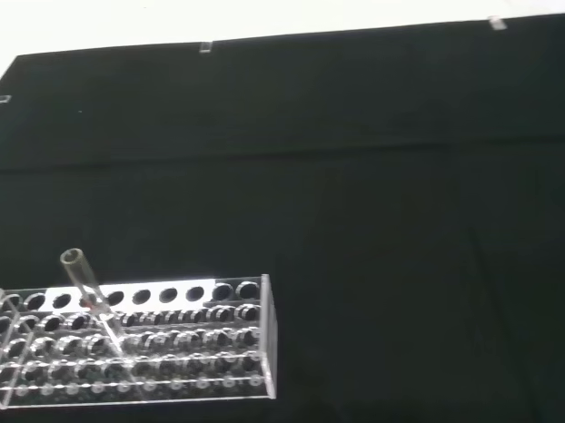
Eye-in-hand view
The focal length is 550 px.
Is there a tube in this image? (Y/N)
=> Y.
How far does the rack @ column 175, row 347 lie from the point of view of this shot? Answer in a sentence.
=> The z-distance from the camera to the rack @ column 175, row 347 is 19.2 inches.
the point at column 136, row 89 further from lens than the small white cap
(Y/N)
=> I can't see the small white cap here.
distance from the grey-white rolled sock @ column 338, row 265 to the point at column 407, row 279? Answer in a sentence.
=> This image doesn't seem to have a grey-white rolled sock in it.
